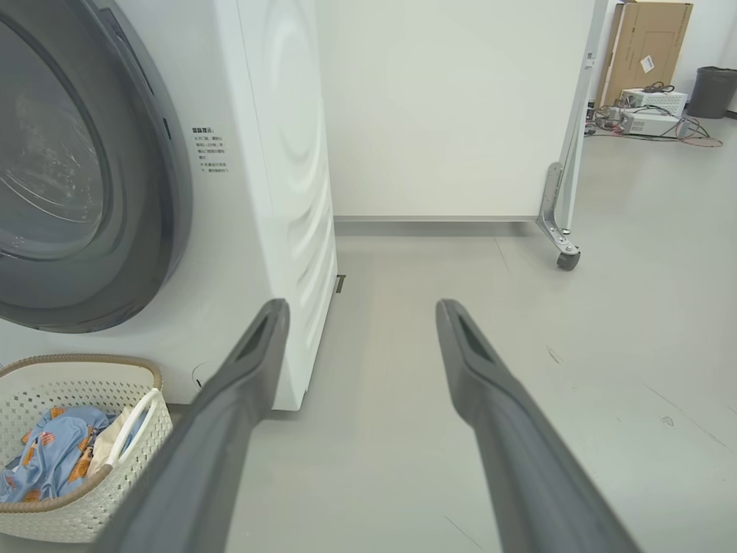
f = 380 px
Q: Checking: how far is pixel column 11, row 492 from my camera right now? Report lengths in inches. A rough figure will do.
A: 17 inches.
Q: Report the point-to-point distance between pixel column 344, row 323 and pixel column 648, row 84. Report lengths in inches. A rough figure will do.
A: 112 inches.
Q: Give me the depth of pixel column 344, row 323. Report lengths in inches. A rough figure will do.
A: 32 inches.
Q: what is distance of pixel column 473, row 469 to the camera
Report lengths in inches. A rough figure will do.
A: 21 inches.
